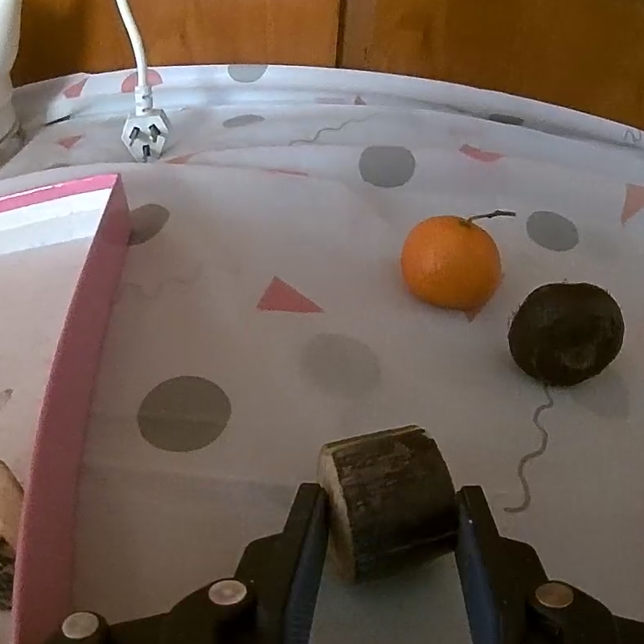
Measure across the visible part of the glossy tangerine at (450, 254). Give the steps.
True size: about 4.0 cm
Opposite edges: (403, 245), (500, 265)
Size in pixels = sqrt((500 - 403)^2 + (265 - 245)^2) = 99 px
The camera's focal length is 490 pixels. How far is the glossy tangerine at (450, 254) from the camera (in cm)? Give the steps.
Depth = focal length * true size / size in pixels = 490 * 4.0 / 99 = 19.8 cm
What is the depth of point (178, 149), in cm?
28.2
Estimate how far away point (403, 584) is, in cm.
11.9
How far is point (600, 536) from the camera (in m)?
0.136
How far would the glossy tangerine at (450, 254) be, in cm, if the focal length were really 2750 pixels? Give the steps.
Depth = focal length * true size / size in pixels = 2750 * 4.0 / 99 = 111.1 cm
